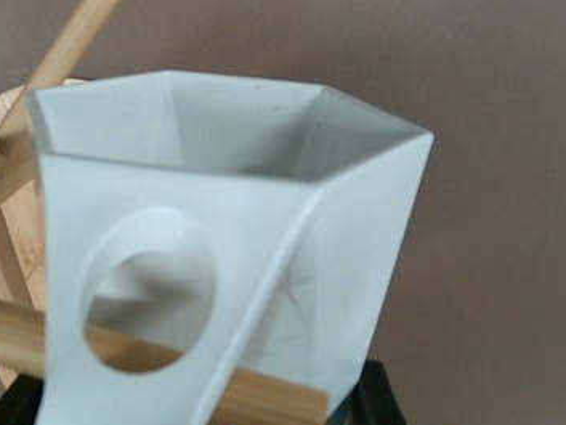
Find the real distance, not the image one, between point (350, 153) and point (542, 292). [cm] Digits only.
31
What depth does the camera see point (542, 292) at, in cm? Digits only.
42
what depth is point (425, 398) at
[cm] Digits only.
42
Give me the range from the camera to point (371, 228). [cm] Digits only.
12
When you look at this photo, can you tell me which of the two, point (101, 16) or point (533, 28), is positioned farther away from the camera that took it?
point (533, 28)
